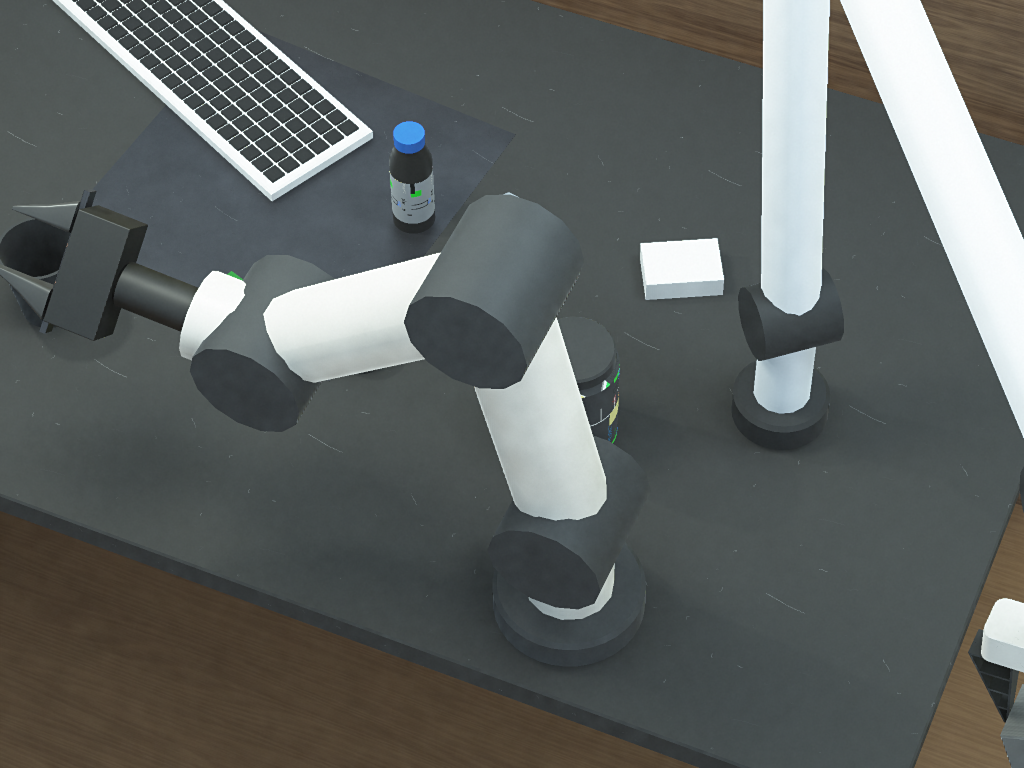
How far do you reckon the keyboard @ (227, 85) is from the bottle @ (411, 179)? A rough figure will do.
1 foot
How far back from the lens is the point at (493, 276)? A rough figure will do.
7 feet
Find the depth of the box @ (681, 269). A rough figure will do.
8 feet
